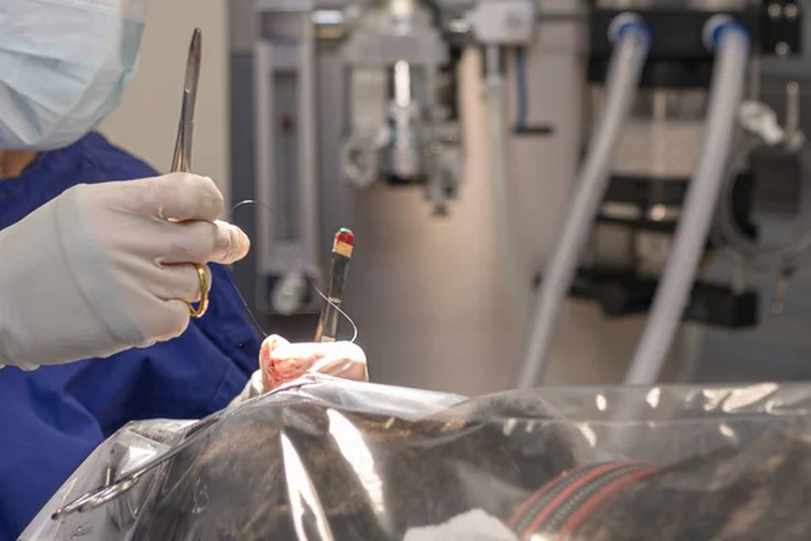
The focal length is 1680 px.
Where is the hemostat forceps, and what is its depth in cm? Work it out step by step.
Location: (185, 145)
Endpoints: (196, 29), (196, 315)
Size in pixels = 315 - 29 = 286 px
Physical size ≈ 15.1 cm
Distance from the camera = focal length * physical size / size in pixels = 1680 * 15.1 / 286 = 88.7 cm
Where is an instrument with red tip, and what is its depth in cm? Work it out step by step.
Location: (335, 286)
Endpoints: (325, 341), (346, 229)
Size in pixels = sqrt((346 - 325)^2 + (341 - 229)^2) = 114 px
Physical size ≈ 6.5 cm
Distance from the camera = focal length * physical size / size in pixels = 1680 * 6.5 / 114 = 95.8 cm
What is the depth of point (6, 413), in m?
1.053
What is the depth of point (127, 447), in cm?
84.7
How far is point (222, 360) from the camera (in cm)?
119.0
